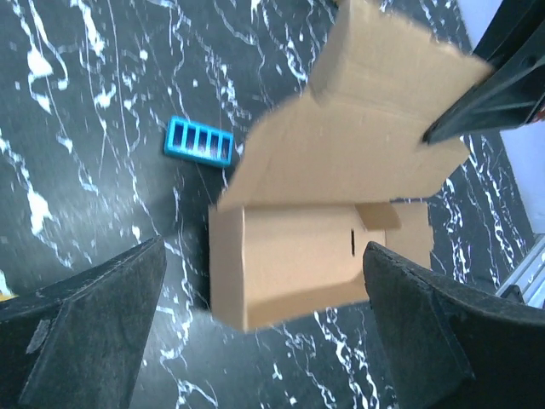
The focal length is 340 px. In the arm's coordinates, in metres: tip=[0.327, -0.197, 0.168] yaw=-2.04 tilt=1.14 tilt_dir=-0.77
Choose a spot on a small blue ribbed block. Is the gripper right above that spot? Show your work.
Small blue ribbed block: at (198, 141)
Going straight down, the gripper lands at: (166, 257)
Gap right in the image: about 0.018 m
Gap up in the image: about 0.100 m
Image right, in the arm's axes = (cos(yaw), sin(yaw)) = (cos(-2.04), sin(-2.04)) = (-0.452, -0.892)
Image up, in the arm's axes = (-sin(yaw), cos(yaw)) = (0.892, -0.452)
Move = gap right * image right + gap up * image up = 0.018 * (-0.452, -0.892) + 0.100 * (0.892, -0.452) = (0.081, -0.061) m
New position = tip + move = (0.327, -0.197) + (0.081, -0.061) = (0.408, -0.258) m
Length of the move = sqrt(0.081^2 + (-0.061)^2) = 0.101 m
Lined up (within 0.02 m)? 0.101 >= 0.02, so no
